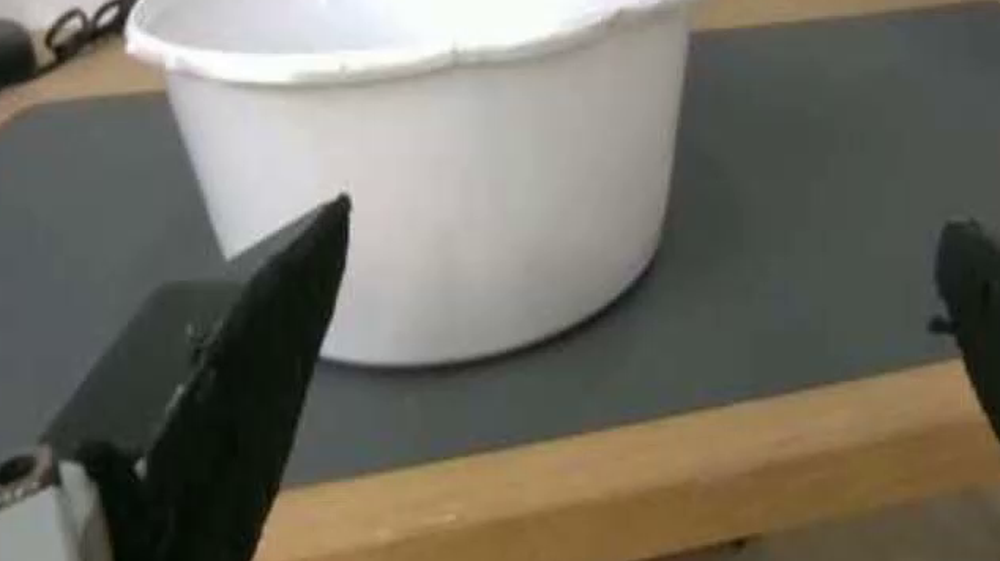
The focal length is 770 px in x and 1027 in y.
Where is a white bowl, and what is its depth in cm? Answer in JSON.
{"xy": [432, 133], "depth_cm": 23.9}
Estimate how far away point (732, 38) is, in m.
0.62
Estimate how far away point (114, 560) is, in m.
0.08
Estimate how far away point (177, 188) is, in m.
0.42
